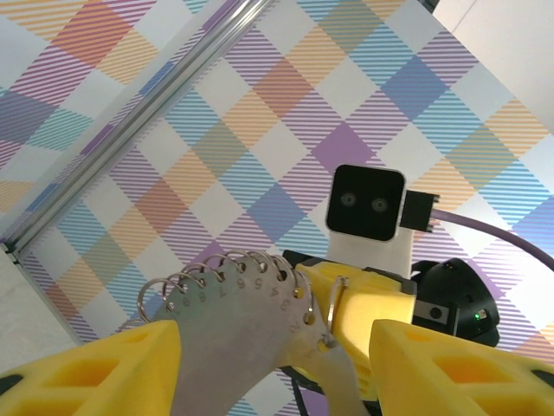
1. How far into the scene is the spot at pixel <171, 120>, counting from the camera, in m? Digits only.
0.71
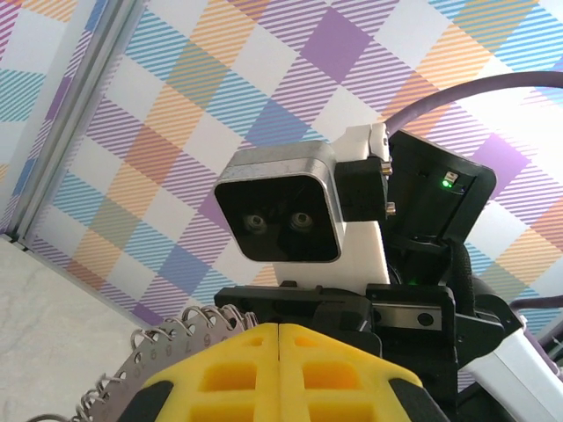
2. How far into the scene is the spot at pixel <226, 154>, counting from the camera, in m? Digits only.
0.66
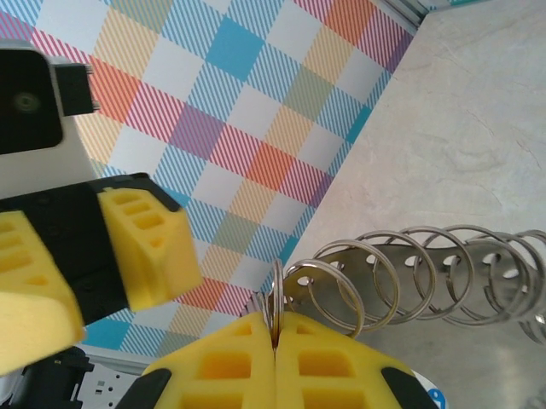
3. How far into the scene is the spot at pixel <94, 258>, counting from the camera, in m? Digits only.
0.17
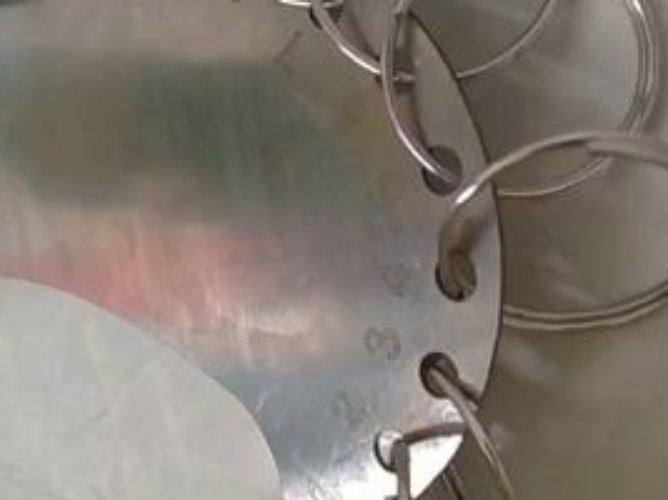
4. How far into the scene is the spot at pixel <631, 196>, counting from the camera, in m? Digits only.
0.08
